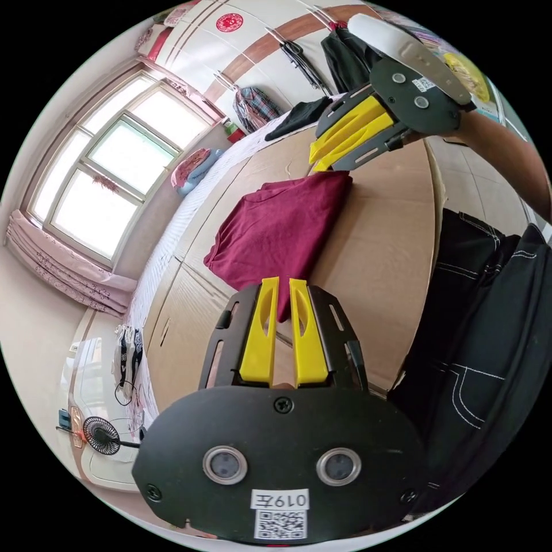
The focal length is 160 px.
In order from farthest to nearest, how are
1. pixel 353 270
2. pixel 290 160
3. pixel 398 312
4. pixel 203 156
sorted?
pixel 203 156, pixel 290 160, pixel 353 270, pixel 398 312

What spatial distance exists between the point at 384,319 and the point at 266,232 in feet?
0.955

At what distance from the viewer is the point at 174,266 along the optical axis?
0.881 metres

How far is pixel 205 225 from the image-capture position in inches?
30.96

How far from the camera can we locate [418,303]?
0.167 m

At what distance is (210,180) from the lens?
1.539 metres

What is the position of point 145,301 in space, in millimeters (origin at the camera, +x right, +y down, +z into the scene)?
(-1375, 213, 1324)

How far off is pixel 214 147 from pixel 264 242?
357.3cm

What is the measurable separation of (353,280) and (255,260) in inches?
8.28

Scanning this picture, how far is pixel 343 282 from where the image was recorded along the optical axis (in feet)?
0.809

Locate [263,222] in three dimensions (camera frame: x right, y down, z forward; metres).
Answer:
(-0.037, -0.140, 0.381)

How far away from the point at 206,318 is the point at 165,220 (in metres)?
2.828

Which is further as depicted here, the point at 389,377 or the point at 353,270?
the point at 353,270

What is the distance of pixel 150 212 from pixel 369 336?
327.6 centimetres

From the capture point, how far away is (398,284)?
0.197 metres

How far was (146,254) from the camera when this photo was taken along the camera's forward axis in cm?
224.0

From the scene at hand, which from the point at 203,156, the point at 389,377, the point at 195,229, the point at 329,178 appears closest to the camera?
the point at 389,377

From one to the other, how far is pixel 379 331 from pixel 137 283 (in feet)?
10.437

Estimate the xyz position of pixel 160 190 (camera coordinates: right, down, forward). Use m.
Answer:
(-2.075, -1.580, 2.132)

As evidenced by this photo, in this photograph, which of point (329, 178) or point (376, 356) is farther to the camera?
point (329, 178)

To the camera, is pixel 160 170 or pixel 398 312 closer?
pixel 398 312

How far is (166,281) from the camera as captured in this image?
892 mm

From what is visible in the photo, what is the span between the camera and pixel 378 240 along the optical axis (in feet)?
0.783
